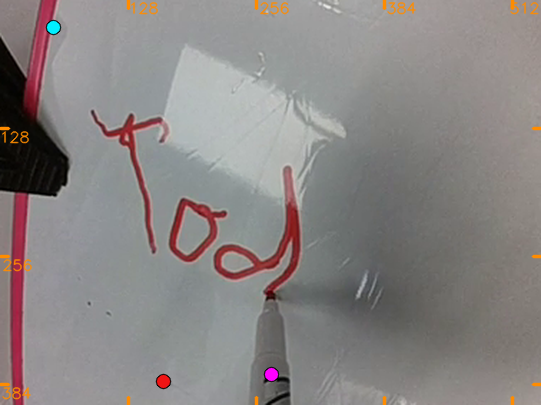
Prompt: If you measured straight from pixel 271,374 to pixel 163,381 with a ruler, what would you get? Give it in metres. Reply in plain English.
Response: About 0.088 m.

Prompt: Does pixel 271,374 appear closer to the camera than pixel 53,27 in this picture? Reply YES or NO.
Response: YES

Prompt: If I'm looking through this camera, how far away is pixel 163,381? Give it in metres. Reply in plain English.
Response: Depth: 0.185 m.

